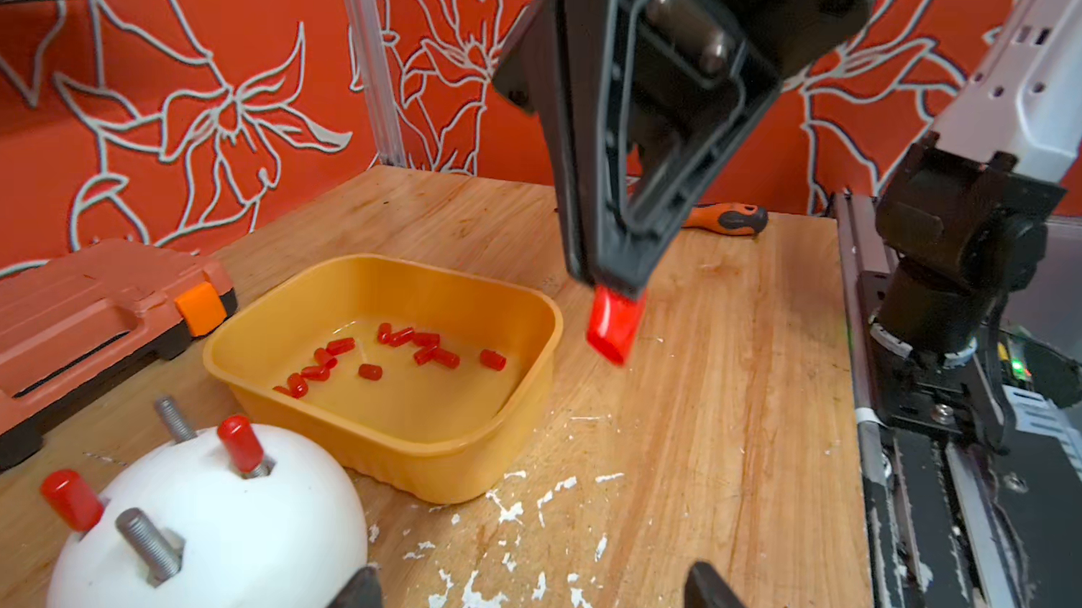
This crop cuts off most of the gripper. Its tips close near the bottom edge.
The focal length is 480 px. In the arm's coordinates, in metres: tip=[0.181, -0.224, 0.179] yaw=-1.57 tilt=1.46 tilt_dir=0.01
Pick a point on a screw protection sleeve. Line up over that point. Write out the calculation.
Screw protection sleeve: pixel (612, 330)
Where the gripper would land: below the image
Error right in the image ≈ 0.024 m
Error up in the image ≈ 0.058 m
Image right, in the arm's axes = (cos(yaw), sin(yaw)) = (cos(-1.57), sin(-1.57)) = (0.001, -1.000)
Image up, in the arm's axes = (-sin(yaw), cos(yaw)) = (1.000, 0.001)
Move = error right × image right + error up × image up = 0.024 × (0.001, -1.000) + 0.058 × (1.000, 0.001) = (0.058, -0.024) m
New position = tip + move = (0.181, -0.224) + (0.058, -0.024) = (0.239, -0.248) m
Length of the move = √(0.058² + (-0.024)²) = 0.063 m
Lined up before moving (within 0.02 m)? 0.063 ≥ 0.02, so no
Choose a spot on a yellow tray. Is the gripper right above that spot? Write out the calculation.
Yellow tray: pixel (427, 473)
Where the gripper would land: below the image
Error right in the image ≈ -0.068 m
Error up in the image ≈ 0.131 m
Image right, in the arm's axes = (cos(yaw), sin(yaw)) = (cos(-1.57), sin(-1.57)) = (0.001, -1.000)
Image up, in the arm's axes = (-sin(yaw), cos(yaw)) = (1.000, 0.001)
Move = error right × image right + error up × image up = -0.068 × (0.001, -1.000) + 0.131 × (1.000, 0.001) = (0.131, 0.068) m
New position = tip + move = (0.181, -0.224) + (0.131, 0.068) = (0.312, -0.156) m
Length of the move = √(0.131² + 0.068²) = 0.148 m
Lined up (within 0.02 m)? 0.148 ≥ 0.02, so no
